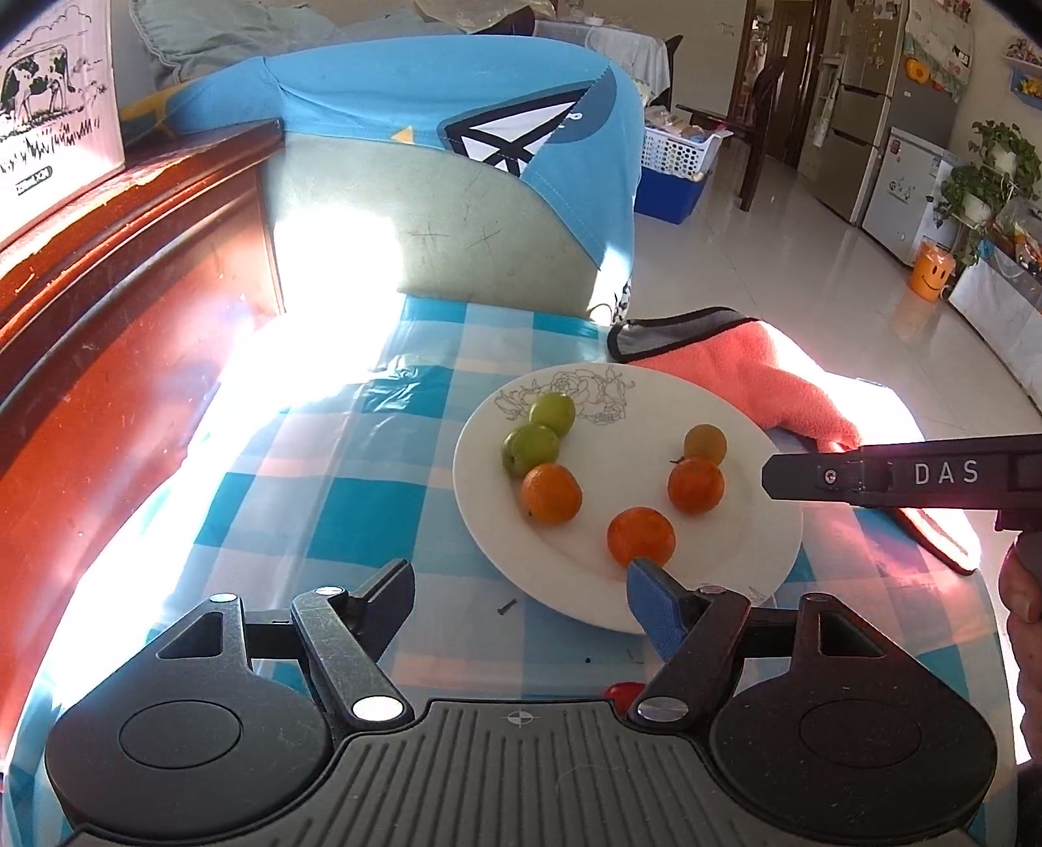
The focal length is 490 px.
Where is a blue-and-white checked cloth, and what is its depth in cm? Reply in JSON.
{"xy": [316, 472], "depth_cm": 27.1}
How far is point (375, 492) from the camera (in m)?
0.263
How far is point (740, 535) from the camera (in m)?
0.249
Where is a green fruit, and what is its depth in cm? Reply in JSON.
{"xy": [533, 445], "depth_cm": 25.9}
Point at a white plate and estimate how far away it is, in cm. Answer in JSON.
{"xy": [635, 419], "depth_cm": 31.9}
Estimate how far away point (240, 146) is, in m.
0.253
